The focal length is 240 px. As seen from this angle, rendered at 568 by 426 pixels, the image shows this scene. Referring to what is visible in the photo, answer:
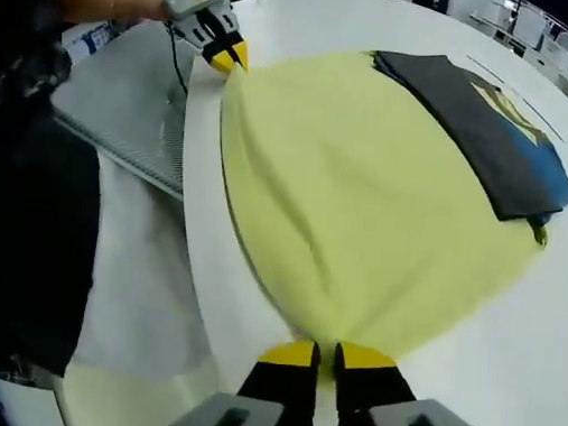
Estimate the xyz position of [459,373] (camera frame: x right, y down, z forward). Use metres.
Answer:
(0.102, 0.097, 0.087)

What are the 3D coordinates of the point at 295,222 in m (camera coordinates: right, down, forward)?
(0.007, 0.006, 0.146)

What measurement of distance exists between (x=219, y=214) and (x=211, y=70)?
29.9 cm

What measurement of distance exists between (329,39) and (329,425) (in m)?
0.51

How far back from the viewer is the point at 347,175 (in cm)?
16.1

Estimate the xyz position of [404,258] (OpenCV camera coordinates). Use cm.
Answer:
(7.1, 2.6, 12.4)

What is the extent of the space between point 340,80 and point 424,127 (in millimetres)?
118

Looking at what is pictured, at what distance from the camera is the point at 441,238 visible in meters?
0.13

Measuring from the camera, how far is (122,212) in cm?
17.0

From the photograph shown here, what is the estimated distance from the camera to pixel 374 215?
5.60 inches

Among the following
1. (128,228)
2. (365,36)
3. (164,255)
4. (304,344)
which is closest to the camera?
(304,344)

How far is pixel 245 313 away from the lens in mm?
134

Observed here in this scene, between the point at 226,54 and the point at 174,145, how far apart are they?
138 millimetres

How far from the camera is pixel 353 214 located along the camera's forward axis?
145 mm

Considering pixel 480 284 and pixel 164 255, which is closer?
pixel 480 284

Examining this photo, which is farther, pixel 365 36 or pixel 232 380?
pixel 365 36

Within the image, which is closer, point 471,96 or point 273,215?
point 273,215

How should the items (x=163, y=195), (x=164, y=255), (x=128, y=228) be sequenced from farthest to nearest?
1. (x=163, y=195)
2. (x=164, y=255)
3. (x=128, y=228)

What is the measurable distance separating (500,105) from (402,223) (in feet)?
0.99

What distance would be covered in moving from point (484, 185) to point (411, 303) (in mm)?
135

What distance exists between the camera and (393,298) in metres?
0.11

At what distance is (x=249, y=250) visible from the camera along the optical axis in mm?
153

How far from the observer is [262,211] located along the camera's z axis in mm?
159
